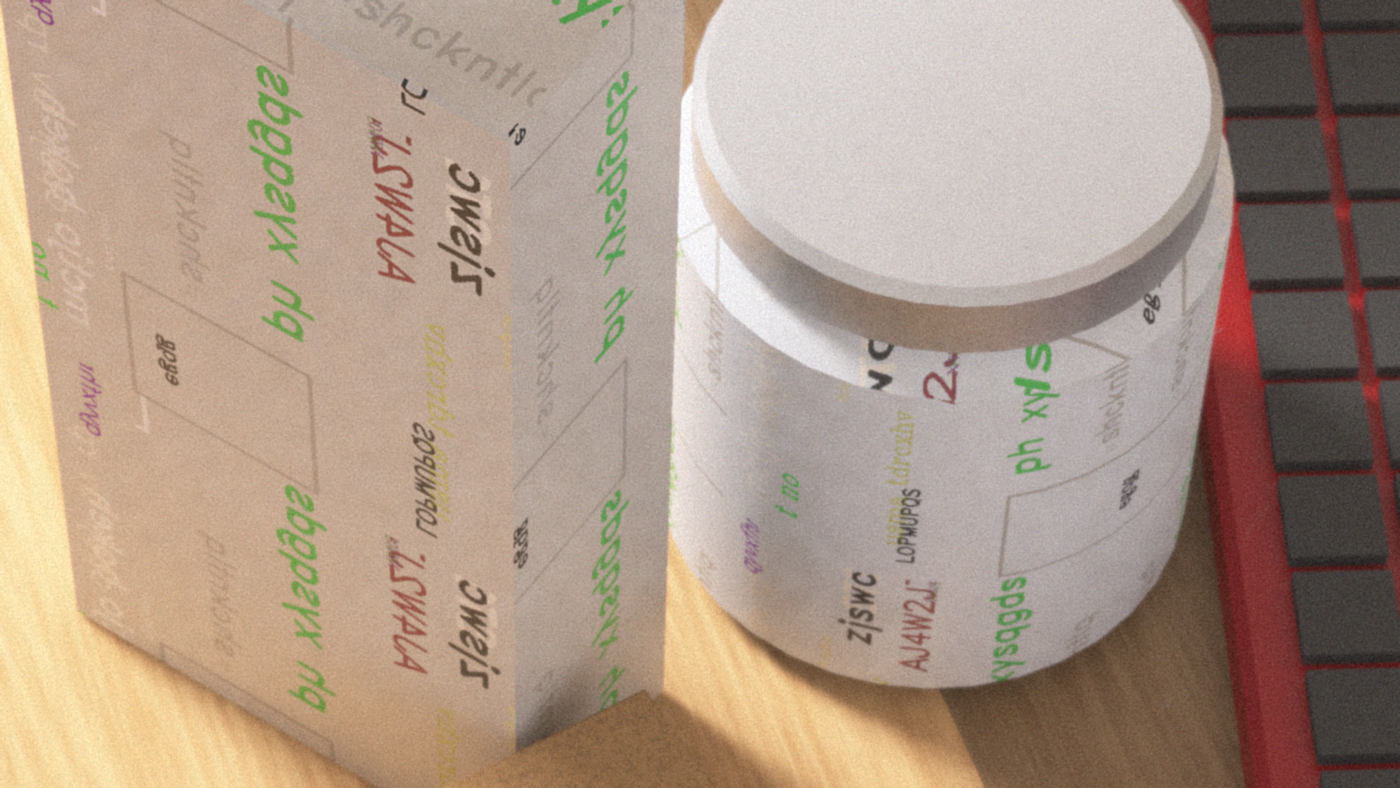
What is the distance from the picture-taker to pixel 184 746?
0.822 meters

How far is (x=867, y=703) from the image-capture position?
83.0cm

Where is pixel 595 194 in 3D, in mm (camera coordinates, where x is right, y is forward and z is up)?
(-14, 704, 27)

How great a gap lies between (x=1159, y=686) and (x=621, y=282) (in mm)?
150

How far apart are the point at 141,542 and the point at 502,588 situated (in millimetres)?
81

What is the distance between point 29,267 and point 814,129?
172mm

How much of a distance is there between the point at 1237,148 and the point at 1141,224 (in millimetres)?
126

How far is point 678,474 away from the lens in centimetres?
82.6

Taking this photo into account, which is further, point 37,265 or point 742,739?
point 742,739

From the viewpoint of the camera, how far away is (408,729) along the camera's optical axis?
798 mm

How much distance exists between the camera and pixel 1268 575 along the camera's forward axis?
831 mm

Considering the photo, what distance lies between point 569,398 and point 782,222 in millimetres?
48

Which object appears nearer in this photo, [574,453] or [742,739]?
[574,453]

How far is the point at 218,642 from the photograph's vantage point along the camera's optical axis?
0.815 meters

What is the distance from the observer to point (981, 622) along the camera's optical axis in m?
0.811

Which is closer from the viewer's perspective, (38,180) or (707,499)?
(38,180)

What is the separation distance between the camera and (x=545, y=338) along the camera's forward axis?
0.713 meters

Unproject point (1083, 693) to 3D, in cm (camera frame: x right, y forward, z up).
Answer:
(6.2, 83.4, -4.8)

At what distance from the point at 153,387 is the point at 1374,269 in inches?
8.57

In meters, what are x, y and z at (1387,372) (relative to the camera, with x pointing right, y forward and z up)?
(0.114, 0.855, 0.004)

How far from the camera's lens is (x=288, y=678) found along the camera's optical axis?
80.9cm
